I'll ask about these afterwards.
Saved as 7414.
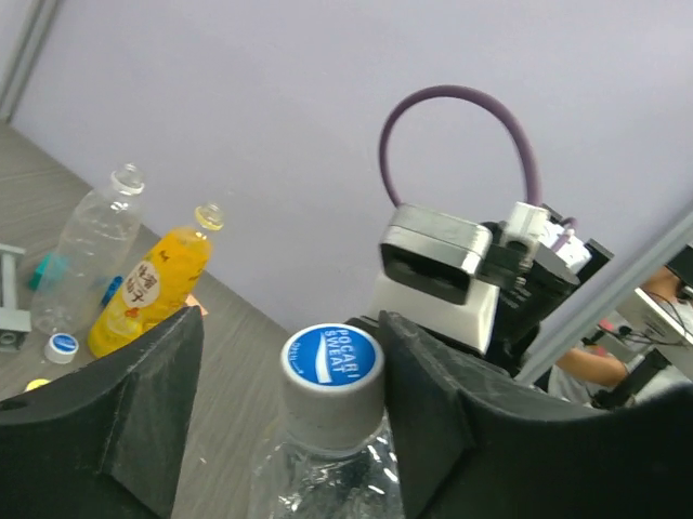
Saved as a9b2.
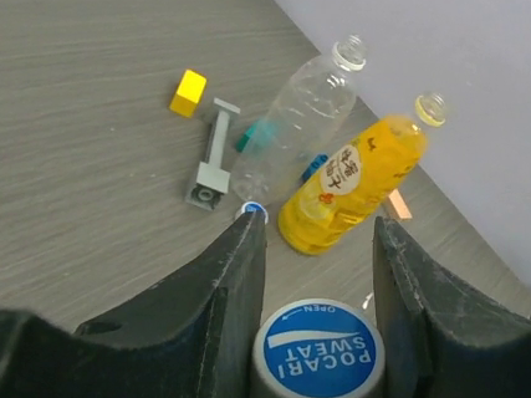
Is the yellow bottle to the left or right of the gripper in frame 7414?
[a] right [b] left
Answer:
b
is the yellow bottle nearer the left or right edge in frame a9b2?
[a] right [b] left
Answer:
a
